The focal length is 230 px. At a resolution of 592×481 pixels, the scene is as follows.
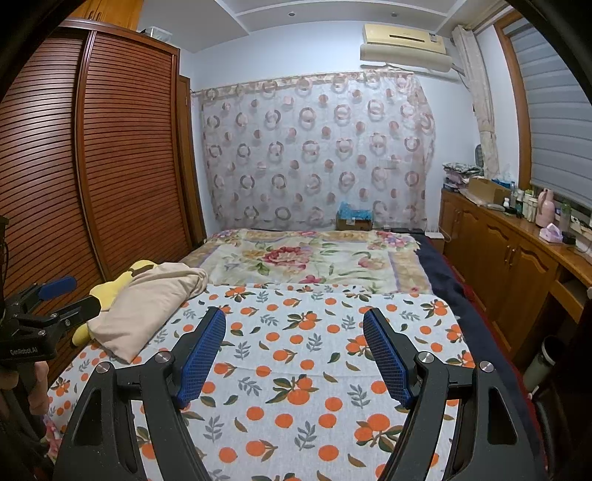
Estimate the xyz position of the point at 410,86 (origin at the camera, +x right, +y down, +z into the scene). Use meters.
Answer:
(0.973, -1.396, 1.379)

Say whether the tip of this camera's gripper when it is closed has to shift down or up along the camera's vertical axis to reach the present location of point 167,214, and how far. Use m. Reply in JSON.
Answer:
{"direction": "up", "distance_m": 0.262}

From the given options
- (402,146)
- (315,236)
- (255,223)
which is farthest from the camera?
(255,223)

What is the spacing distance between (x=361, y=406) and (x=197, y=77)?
2.64 meters

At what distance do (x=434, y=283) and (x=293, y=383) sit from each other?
0.82m

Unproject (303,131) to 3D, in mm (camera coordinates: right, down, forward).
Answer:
(76, -1025, 1755)

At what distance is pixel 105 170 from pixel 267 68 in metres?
1.65

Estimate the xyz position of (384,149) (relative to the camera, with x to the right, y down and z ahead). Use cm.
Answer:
(74.0, -85.9, 167.4)

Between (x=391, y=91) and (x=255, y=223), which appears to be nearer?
(x=391, y=91)

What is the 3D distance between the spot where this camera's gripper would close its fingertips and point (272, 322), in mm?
258

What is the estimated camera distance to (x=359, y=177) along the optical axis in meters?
1.82

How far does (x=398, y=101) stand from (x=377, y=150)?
1.614ft

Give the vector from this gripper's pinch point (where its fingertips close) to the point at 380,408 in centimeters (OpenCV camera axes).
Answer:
(9.9, 14.2, 8.4)

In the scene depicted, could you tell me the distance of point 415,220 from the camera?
181.8 cm

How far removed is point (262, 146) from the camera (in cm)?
187.1

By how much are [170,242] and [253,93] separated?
57.52 inches

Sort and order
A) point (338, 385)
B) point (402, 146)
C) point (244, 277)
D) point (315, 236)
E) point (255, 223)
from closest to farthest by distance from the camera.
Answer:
point (338, 385), point (244, 277), point (315, 236), point (402, 146), point (255, 223)

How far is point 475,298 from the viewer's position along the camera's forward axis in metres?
1.25

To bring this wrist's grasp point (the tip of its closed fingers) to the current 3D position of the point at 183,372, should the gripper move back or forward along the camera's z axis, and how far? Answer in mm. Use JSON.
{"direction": "back", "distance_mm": 63}

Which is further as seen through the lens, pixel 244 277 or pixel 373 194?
pixel 373 194

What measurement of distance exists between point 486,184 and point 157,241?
211.5 cm

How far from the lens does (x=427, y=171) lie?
1649 millimetres

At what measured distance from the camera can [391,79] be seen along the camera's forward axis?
1397 mm

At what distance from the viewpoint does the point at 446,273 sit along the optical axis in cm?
90.4

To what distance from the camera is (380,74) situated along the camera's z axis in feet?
4.59

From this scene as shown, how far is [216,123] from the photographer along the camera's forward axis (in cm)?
184.1

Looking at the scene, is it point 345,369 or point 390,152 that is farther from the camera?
point 390,152
